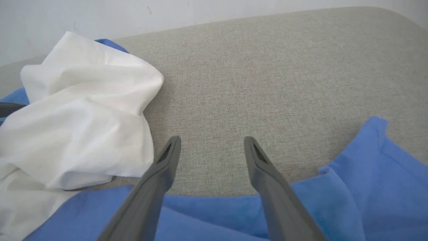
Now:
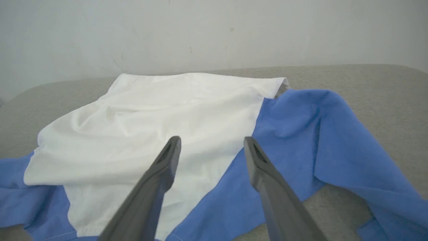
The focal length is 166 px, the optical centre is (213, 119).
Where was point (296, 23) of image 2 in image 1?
out of view
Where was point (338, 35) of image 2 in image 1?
out of view
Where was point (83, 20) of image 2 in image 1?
out of view
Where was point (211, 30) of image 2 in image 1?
out of view
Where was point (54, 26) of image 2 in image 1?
out of view
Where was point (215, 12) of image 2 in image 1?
out of view
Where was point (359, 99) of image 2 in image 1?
[325, 38]
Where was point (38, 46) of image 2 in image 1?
out of view
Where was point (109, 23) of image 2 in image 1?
out of view
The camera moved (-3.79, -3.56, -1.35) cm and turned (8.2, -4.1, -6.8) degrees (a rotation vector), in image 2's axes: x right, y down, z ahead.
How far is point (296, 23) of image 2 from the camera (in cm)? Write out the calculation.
Same point in image 1: out of view, so can't triangulate
Depth by eye ≈ 41.7 cm
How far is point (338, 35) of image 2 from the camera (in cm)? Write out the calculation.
Same point in image 1: out of view, so can't triangulate
Depth by eye ≈ 43.0 cm
